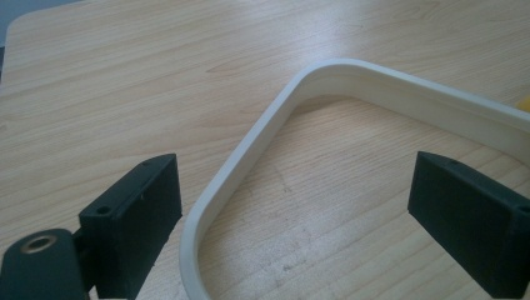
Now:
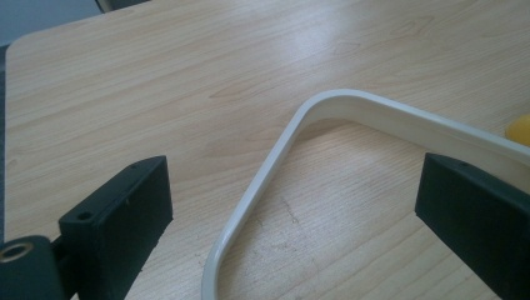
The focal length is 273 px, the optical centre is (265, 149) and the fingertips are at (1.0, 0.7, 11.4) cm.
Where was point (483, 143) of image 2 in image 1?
[490, 113]
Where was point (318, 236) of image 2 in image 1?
[311, 207]
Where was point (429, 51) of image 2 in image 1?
[434, 34]
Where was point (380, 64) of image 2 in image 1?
[383, 45]
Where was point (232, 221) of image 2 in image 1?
[212, 187]
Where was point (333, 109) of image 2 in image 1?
[331, 83]
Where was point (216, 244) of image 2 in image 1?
[195, 210]
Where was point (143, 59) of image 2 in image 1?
[142, 36]
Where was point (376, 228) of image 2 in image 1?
[374, 200]
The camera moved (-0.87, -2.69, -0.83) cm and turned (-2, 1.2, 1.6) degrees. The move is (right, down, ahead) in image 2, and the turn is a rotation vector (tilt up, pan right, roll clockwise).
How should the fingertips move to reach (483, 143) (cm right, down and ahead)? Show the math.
In image 1: (490, 113)
Lens distortion: small
Corrected for the turn = (490, 113) rotated by (2, -1.2, -1.6) degrees = (481, 98)
Parallax in y = 98 - 143 = -45 px
Pixels from centre = 98 - 149 = -51 px
Depth = (focal length × move down - pixels from centre × move ahead) / parallax = (273 × (-2.69) - (-51) × (-0.83)) / (-45) = (-734.37 - 42.33) / (-45) = -776.7 / (-45) = 17.3 cm
Right of the camera ≈ 14.0 cm
Down from the camera ≈ -0.4 cm
Offset = (right, down, depth) - fingertips = (14.0, -0.4, 17.3) - (1.0, 0.7, 11.4) = (13.0, -1.1, 5.9) cm
Between the fingers? no
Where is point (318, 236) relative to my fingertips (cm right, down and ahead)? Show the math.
In image 1: (311, 207)
Lens distortion: small
Corrected for the turn = (311, 207) rotated by (2, -1.2, -1.6) degrees = (306, 196)
Parallax in y = 196 - 236 = -40 px
Pixels from centre = 196 - 149 = 47 px
Depth = (focal length × move down - pixels from centre × move ahead) / parallax = (273 × (-2.69) - 47 × (-0.83)) / (-40) = (-734.37 - (-39.01)) / (-40) = -695.36 / (-40) = 17.4 cm
Right of the camera = (x - centre x) × depth / focal length = (318 - 265) × 17.4 / 273 = 3.4 cm
Down from the camera = (y - centre y) × depth / focal length = (236 - 149) × 17.4 / 273 = 5.5 cm
Offset = (right, down, depth) - fingertips = (3.4, 5.5, 17.4) - (1.0, 0.7, 11.4) = (2.4, 4.8, 6.0) cm
Between the fingers? no
